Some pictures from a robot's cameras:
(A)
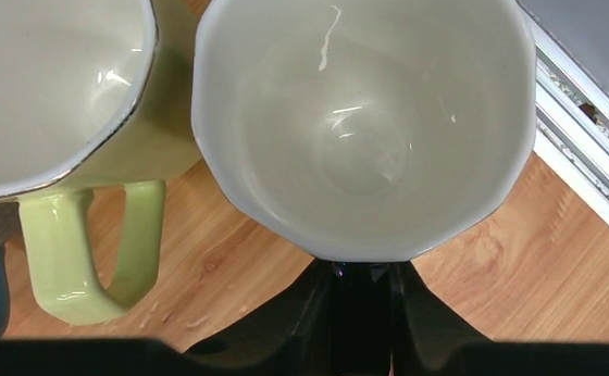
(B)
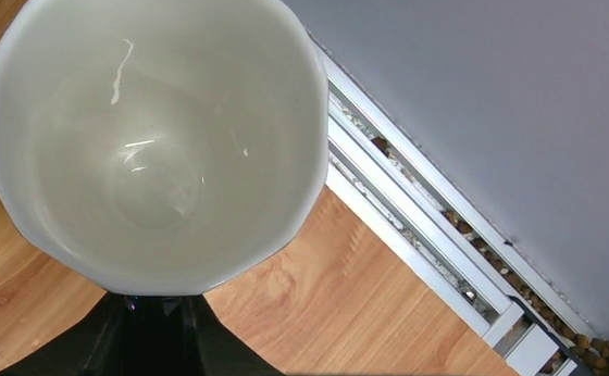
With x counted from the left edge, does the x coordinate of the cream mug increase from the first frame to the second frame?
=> no
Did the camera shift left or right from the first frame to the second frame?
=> right
